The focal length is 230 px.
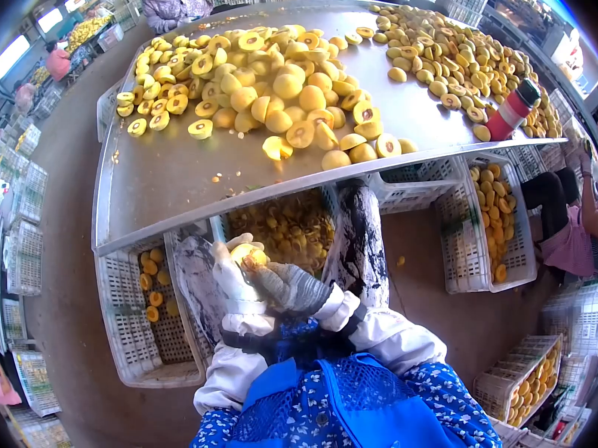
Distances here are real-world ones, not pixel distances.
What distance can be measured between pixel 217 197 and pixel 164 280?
21.65 inches

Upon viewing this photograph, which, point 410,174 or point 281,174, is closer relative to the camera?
point 281,174

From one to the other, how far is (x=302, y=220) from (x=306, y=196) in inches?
3.23

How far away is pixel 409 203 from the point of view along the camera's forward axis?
31.04 inches

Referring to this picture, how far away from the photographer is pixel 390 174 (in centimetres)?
87.8

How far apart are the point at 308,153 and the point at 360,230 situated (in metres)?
0.223

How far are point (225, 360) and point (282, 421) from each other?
15.3cm

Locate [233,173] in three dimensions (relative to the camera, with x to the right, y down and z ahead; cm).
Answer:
(-14.4, -11.2, 48.1)

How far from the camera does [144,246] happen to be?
771 millimetres

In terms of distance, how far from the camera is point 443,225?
2.663 ft

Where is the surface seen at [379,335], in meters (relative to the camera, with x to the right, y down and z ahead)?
(0.119, 0.162, 0.291)

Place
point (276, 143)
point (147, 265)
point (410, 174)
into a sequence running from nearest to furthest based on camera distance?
point (276, 143)
point (147, 265)
point (410, 174)

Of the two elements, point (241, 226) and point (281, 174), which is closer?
point (281, 174)

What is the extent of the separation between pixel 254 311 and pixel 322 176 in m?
0.263

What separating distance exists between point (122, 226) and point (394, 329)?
62.8 cm

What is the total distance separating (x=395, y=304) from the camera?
0.764 m

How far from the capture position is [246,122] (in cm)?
49.1

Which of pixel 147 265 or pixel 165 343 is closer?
pixel 165 343

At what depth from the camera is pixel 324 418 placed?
0.594 ft

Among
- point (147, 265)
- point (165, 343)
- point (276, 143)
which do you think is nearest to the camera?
point (276, 143)

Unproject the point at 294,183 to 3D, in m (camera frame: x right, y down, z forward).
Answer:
(-0.009, -0.074, 0.415)

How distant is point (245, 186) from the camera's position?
46.8 cm

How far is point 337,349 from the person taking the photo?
0.334 metres
